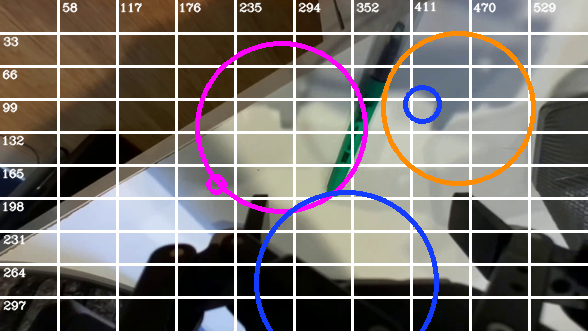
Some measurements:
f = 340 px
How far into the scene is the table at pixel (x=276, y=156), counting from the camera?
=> ~23 cm.
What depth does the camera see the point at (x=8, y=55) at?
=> ~95 cm.
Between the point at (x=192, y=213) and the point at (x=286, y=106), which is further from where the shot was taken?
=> The point at (x=192, y=213).
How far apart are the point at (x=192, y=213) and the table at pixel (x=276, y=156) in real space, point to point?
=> ~9 cm.
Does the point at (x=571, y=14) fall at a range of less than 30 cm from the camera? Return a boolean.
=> True
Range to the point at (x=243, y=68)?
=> ~96 cm.
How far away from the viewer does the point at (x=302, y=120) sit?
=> ~21 cm.
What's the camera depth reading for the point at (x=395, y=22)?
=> ~17 cm.
